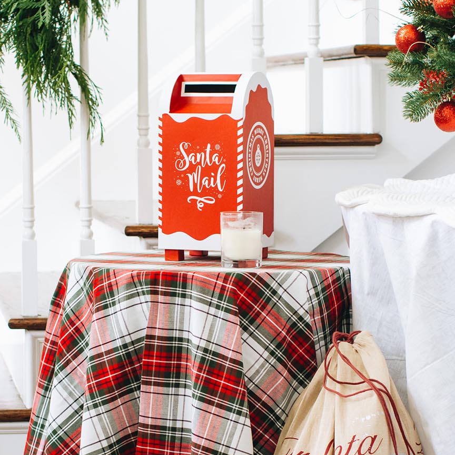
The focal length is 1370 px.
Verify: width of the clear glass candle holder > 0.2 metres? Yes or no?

no

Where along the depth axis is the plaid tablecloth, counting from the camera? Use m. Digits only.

2.52

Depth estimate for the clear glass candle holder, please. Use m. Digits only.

2.52

